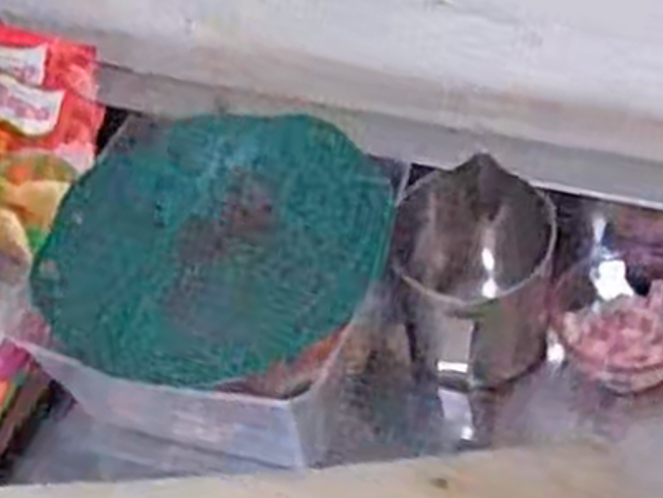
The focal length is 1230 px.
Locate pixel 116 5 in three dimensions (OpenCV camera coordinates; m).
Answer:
(-0.141, -0.160, 0.827)

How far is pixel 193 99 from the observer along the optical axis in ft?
2.720

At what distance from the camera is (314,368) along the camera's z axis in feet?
2.368

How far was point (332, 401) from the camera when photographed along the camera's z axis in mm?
729

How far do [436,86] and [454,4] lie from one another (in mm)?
53

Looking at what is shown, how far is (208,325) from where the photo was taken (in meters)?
0.751

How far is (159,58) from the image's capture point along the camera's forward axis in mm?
840

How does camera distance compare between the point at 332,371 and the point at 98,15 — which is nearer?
the point at 332,371

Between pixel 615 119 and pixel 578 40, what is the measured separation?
5.4cm

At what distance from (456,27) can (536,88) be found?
6.2 cm

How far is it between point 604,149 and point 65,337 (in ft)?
1.157

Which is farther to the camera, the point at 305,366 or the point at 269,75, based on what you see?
the point at 269,75

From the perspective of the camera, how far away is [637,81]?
0.748 meters

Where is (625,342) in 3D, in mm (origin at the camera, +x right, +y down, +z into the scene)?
(177, 56, 731)

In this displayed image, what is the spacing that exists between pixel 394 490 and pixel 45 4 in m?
0.445

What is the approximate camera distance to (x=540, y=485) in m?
0.636

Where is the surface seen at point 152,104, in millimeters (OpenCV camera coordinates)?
(-117, -94, 818)

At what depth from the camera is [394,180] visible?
741 millimetres

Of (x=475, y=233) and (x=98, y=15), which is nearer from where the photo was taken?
(x=475, y=233)

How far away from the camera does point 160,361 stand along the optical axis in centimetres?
74.6

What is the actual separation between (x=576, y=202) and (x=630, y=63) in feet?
0.298
